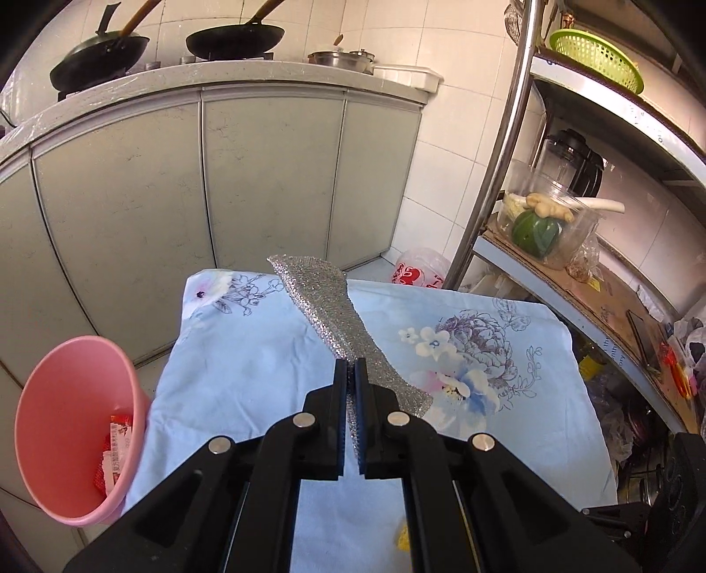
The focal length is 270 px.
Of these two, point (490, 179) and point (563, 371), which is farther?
point (490, 179)

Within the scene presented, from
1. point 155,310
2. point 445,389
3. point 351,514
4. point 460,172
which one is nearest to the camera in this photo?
point 351,514

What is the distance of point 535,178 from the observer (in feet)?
1.25

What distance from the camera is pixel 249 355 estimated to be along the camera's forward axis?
0.25m

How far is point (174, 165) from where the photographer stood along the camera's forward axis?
43.4cm

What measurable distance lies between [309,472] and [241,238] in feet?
2.33

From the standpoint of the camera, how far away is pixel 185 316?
28.8 cm

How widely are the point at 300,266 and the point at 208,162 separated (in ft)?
1.73

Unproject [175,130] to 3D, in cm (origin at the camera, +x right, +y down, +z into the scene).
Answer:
(-35.8, -34.4, 38.7)

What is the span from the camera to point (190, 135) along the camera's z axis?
0.42m

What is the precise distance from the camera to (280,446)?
2.58 inches

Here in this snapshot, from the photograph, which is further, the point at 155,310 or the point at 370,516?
the point at 155,310

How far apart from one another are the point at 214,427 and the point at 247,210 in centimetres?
58.1

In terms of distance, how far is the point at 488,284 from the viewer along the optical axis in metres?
0.64

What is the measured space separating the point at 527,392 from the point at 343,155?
0.76 m

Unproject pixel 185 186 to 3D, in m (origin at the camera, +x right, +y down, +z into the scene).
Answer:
(-0.367, -0.249, 0.483)

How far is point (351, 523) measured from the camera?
0.15 metres
